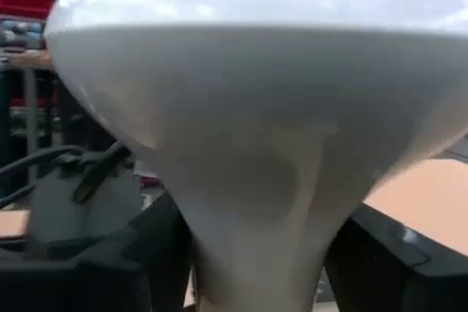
<question>From the tips of the fingers, how far is it to the small white frosted lightbulb near (284,83)? Round it. Tell me briefly.</question>
<answer>roughly 6 cm</answer>
